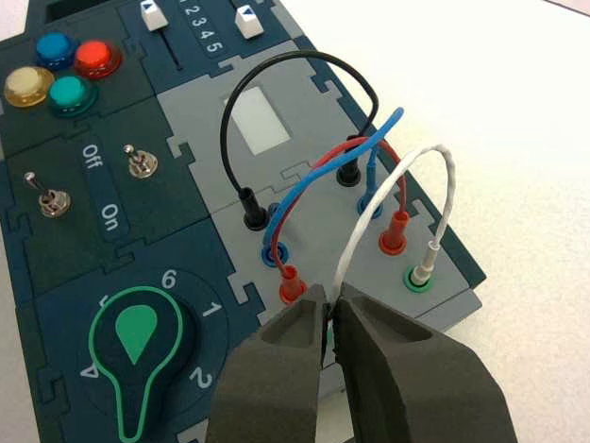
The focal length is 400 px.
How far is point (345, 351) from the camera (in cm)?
11.9
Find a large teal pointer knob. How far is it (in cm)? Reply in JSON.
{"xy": [143, 330], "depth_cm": 17.4}
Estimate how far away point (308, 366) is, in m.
0.078
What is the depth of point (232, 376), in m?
0.074
